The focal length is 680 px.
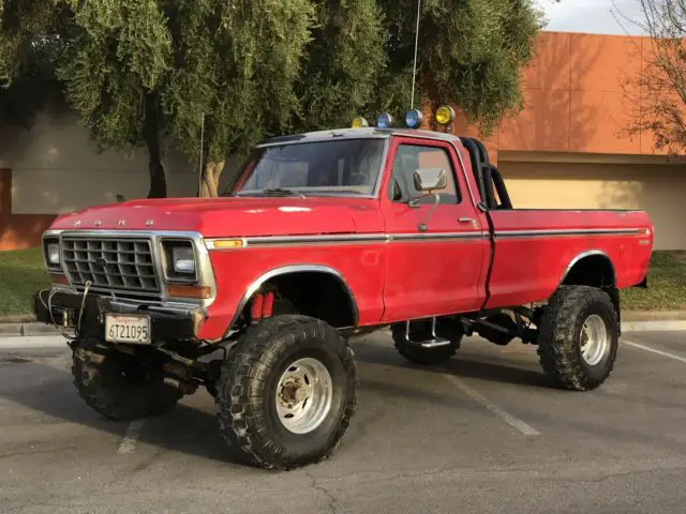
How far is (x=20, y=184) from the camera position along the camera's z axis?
63.9 feet

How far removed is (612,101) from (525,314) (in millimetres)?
13885

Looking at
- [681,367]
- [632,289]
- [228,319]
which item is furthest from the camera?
[632,289]

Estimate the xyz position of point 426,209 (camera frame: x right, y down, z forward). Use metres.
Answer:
(0.62, -0.36, 5.10)

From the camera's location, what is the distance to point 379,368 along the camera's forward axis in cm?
727

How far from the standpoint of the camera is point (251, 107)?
493 inches

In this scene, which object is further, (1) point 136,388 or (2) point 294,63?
(2) point 294,63

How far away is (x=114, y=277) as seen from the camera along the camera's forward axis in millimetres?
4340

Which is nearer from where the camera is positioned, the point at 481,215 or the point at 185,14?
the point at 481,215

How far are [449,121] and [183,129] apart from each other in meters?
7.18

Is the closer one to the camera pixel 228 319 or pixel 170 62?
pixel 228 319

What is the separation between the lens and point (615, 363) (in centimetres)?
753

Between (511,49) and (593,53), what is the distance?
15.0 feet

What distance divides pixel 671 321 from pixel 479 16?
6664mm

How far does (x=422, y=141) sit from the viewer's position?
5.37 metres

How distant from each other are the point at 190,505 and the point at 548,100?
659 inches

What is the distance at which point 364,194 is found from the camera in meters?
4.85

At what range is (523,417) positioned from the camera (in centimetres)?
542

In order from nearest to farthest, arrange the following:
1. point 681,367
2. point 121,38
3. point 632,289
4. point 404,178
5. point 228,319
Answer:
point 228,319
point 404,178
point 681,367
point 121,38
point 632,289

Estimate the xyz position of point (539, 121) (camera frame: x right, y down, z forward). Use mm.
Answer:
(5280, -3640, 18250)

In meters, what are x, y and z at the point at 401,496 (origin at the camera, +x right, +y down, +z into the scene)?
(0.33, 1.35, 3.84)

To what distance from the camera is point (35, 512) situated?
143 inches

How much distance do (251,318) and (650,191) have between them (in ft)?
64.2
